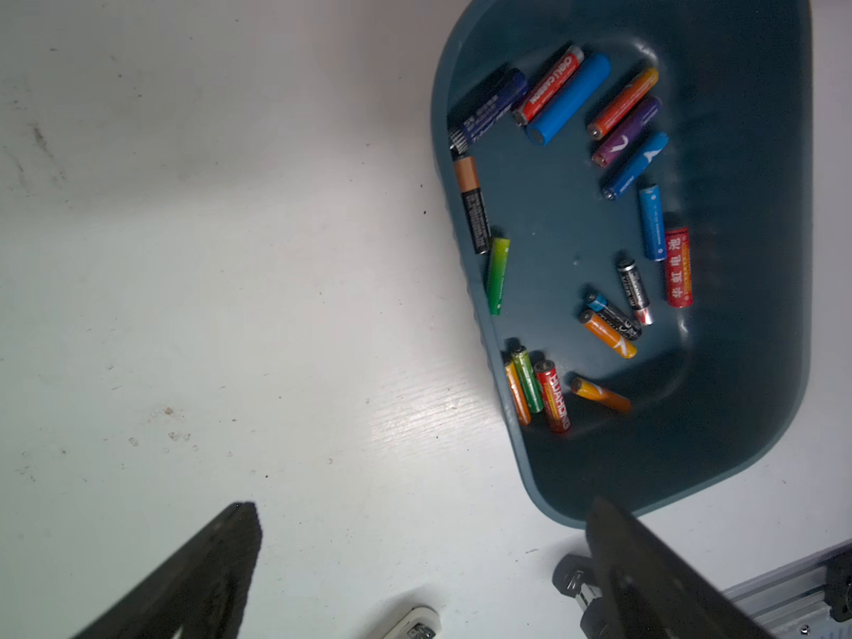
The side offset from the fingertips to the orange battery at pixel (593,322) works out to 104 mm to the right.
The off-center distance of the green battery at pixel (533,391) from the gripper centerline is 68 mm to the right.
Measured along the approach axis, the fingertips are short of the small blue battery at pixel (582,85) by 155 mm.
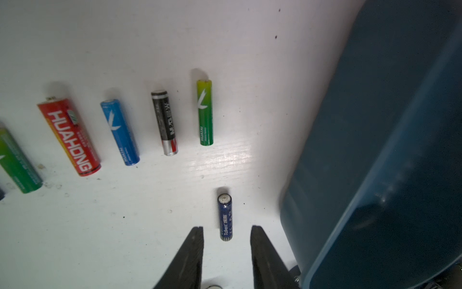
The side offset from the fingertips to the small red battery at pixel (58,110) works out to 99 mm to the left.
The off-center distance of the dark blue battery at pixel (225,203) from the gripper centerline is 4 mm to the left.
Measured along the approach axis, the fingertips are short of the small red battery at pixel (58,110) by 29 mm.
